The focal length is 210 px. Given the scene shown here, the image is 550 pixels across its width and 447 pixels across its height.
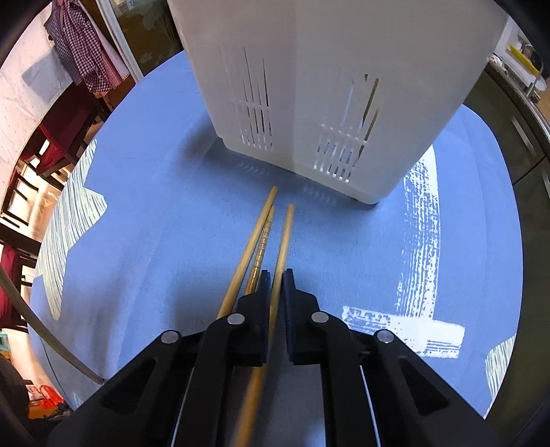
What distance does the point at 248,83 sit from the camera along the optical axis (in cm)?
8.7

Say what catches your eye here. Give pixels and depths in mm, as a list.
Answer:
- holder (327, 86): 71 mm

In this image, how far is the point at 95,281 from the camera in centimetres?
13.3

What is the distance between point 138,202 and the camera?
155 millimetres

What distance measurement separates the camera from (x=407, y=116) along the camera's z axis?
0.06 m

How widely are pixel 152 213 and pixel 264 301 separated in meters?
0.12

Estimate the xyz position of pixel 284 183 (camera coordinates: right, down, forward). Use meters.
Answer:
(0.008, -0.032, 0.152)

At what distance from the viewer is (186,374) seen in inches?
2.43

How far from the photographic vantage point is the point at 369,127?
80 millimetres

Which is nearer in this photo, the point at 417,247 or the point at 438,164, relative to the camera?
the point at 417,247

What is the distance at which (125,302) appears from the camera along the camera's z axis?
0.13 m

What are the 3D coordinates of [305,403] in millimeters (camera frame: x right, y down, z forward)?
(21, 114, 100)

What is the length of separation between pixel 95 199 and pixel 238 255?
0.17 m

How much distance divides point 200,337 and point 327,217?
0.11 metres

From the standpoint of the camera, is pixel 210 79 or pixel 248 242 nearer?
pixel 210 79

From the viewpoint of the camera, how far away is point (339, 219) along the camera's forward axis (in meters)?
0.14

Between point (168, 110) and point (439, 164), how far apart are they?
0.30 meters

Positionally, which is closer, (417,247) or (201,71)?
(201,71)
